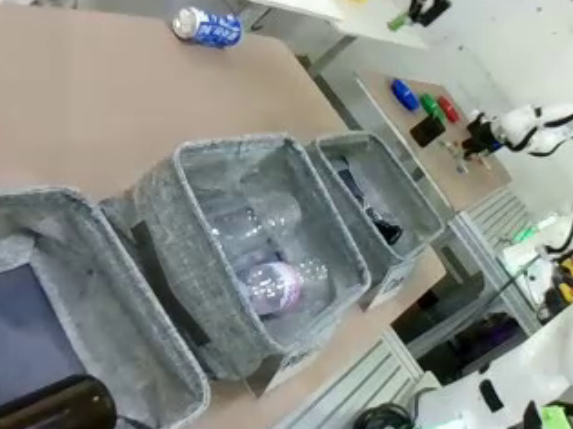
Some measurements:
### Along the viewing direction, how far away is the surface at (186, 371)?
0.522 m

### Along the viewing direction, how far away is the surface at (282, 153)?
0.834 m

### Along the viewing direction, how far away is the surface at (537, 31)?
3.120 m

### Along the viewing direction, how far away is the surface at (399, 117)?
2.163 m

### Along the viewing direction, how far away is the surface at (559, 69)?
3.113 m

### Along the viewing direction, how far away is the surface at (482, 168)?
2.589 m

